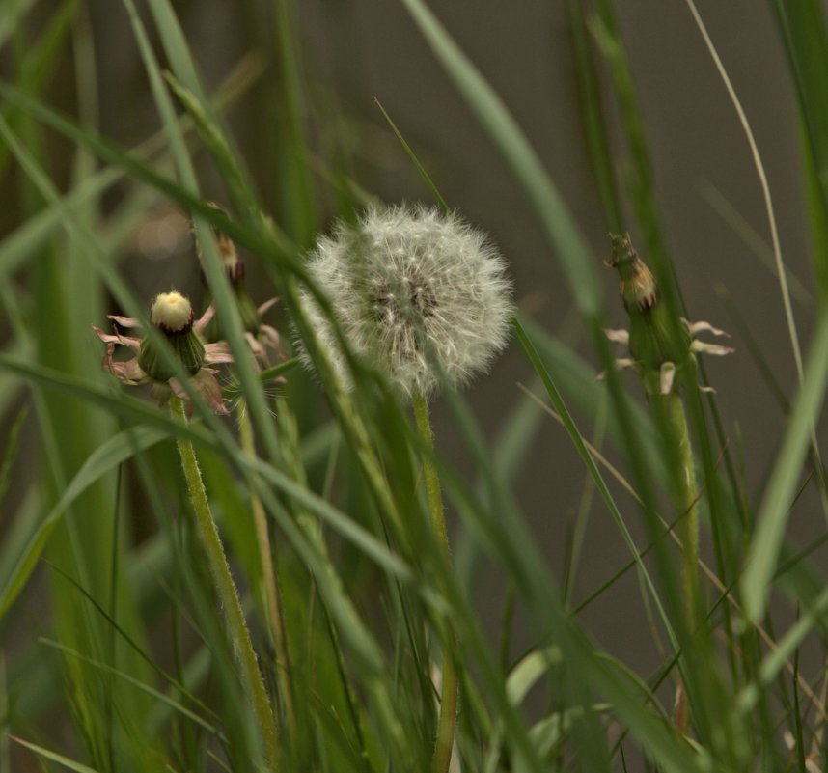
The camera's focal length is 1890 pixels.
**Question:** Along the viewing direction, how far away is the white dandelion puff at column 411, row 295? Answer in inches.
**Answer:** 15.8

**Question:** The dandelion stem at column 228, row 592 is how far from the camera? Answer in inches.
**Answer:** 14.2

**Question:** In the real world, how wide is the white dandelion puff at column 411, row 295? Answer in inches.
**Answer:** 1.8

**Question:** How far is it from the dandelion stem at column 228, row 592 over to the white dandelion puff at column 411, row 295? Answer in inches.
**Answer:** 3.1

